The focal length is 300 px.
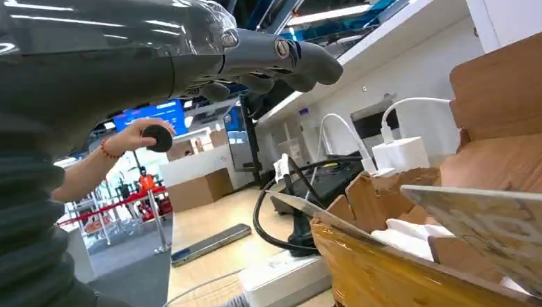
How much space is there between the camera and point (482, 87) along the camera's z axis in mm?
213

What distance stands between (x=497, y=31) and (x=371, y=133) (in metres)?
0.30

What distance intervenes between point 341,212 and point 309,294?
94mm

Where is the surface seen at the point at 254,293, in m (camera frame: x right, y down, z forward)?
(-0.013, 0.111, 0.237)

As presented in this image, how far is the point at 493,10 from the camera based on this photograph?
31.1 centimetres

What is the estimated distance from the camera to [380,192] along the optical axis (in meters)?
0.21

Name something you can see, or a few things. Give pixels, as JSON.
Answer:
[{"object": "card", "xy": [495, 223]}]

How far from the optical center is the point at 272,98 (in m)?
0.94

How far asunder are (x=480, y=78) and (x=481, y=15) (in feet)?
0.51

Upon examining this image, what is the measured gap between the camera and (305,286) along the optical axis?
0.25 meters

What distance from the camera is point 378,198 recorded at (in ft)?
0.69

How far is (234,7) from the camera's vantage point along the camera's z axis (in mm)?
3894

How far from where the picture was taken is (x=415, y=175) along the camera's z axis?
22.1 centimetres

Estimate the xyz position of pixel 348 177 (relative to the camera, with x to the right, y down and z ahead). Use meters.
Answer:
(0.127, 0.039, 0.493)
